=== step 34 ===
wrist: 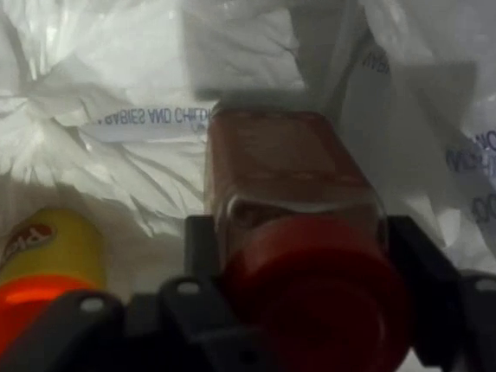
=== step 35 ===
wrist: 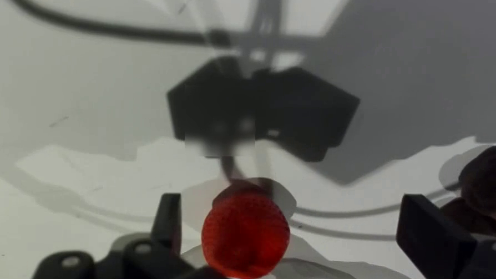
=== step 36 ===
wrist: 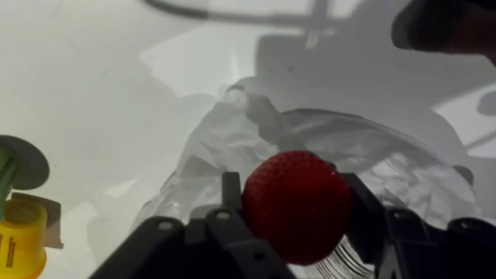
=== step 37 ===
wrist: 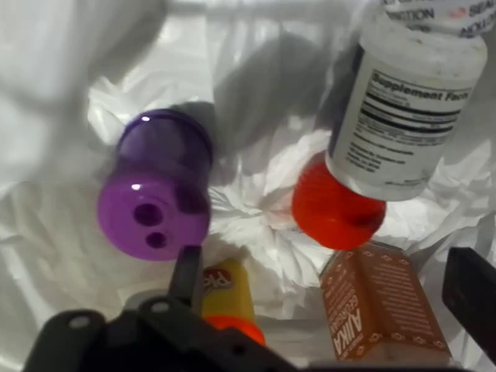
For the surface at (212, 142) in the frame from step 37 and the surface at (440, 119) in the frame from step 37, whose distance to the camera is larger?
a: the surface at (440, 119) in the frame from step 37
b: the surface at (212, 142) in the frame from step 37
b
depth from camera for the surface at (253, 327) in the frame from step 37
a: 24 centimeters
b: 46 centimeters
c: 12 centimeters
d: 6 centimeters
a
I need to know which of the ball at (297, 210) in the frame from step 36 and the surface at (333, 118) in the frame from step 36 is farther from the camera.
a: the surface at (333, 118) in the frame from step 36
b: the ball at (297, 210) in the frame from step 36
a
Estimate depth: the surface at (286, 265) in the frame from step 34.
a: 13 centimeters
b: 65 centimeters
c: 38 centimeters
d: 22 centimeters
a
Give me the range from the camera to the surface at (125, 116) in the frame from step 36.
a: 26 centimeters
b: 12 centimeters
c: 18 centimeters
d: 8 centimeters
a
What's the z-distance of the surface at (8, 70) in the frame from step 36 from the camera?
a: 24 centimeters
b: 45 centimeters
a
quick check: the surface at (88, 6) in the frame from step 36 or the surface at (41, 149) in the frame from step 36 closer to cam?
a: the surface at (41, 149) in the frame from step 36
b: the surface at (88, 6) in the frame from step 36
b
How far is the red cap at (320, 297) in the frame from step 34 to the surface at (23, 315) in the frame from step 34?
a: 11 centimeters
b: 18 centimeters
a
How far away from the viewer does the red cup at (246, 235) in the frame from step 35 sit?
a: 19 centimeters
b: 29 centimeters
a
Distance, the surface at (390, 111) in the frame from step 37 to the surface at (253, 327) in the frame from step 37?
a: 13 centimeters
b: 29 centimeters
a
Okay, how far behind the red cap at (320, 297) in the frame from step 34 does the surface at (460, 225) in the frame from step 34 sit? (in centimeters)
5 centimeters
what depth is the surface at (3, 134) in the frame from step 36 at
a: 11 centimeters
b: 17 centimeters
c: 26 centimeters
c
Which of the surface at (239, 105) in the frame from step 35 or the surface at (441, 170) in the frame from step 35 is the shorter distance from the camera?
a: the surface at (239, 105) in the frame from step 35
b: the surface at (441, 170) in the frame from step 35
a
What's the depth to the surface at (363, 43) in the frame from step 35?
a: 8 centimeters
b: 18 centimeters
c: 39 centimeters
b
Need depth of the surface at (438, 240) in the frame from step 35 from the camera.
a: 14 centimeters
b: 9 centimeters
a
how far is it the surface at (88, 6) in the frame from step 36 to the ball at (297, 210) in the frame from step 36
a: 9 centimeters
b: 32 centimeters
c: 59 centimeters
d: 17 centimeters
d
